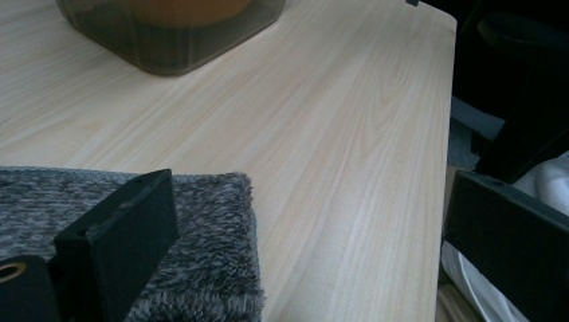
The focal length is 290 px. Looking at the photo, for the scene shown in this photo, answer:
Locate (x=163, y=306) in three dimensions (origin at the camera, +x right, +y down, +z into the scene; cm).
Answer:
(-4.7, 5.6, 11.2)

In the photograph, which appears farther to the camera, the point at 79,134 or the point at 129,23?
the point at 129,23

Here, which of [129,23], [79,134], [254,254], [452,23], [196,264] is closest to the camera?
[196,264]

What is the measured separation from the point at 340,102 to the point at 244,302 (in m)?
0.20

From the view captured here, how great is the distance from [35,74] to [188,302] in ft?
0.67

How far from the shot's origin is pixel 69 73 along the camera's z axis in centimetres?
21.4

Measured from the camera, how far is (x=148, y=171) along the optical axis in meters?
0.18

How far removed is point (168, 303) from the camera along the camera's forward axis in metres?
0.11

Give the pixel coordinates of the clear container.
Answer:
(167, 34)

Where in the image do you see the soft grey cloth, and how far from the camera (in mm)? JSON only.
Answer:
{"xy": [195, 267], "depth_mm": 125}

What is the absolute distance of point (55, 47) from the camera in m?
0.23

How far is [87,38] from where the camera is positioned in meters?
0.24

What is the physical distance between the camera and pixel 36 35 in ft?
0.76

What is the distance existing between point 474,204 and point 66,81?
25.6 cm

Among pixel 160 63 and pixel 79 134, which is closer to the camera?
pixel 79 134

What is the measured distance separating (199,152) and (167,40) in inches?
3.51

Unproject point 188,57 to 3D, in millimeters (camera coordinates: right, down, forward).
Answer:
(-77, -84, 233)

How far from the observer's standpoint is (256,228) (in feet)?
0.56

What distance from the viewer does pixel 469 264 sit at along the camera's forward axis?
27.5 cm
